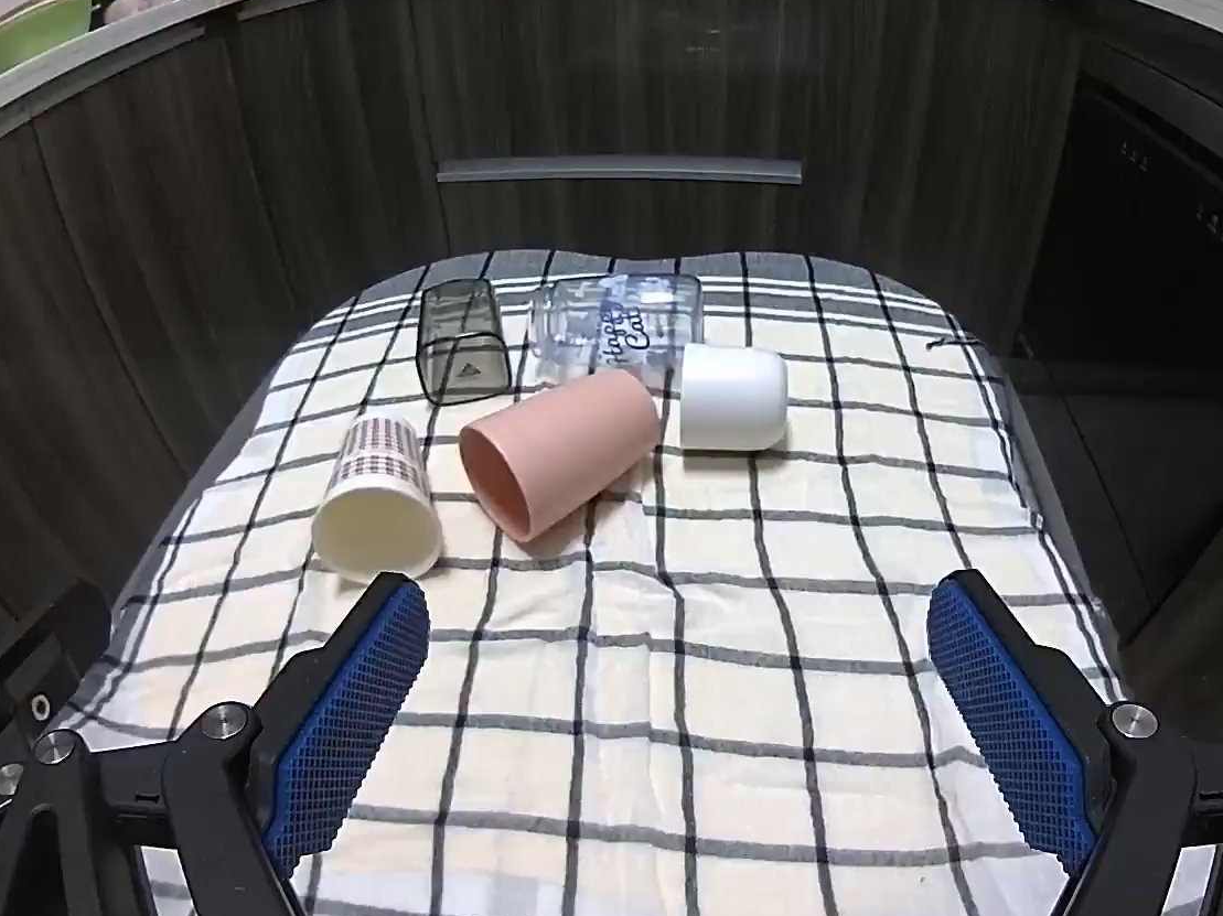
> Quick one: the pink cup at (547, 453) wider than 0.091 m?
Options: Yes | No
No
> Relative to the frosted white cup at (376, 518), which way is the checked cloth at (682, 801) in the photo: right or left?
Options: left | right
right
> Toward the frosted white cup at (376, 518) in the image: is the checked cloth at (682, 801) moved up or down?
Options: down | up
up
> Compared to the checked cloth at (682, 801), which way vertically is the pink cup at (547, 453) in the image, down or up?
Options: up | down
up
